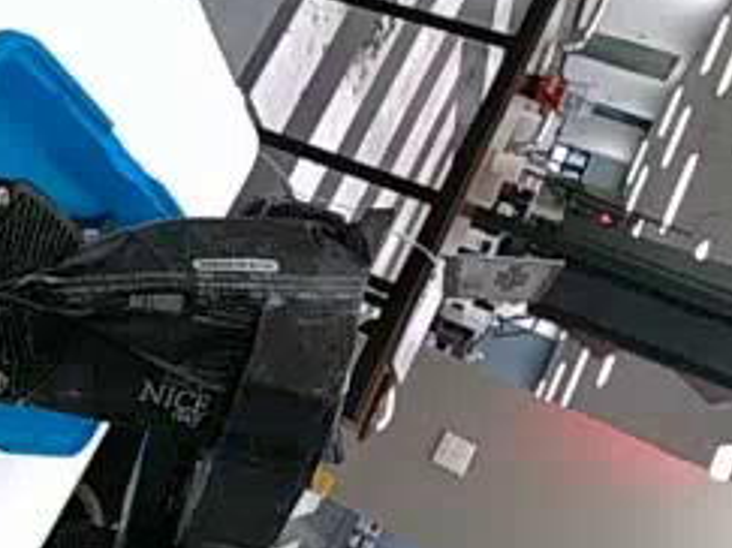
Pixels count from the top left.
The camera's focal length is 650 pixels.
does point <438, 212> sit further than 3 m away from the lens Answer: No
Of point <79, 40> and point <628, 495>, is the latter farther from the camera? Answer: Yes
What's the distance between point <79, 40> and point <628, 495>, in m? Answer: Approx. 2.22 m
What's the distance from my viewpoint to point <679, 55>, in m? Answer: Approx. 8.29 m
What depth would a depth sensor at the camera report for point <640, 287>, in m? Answer: Approx. 1.81 m
Tell me the distance between the camera and point <432, 106>. (in m) Answer: Approx. 5.27 m
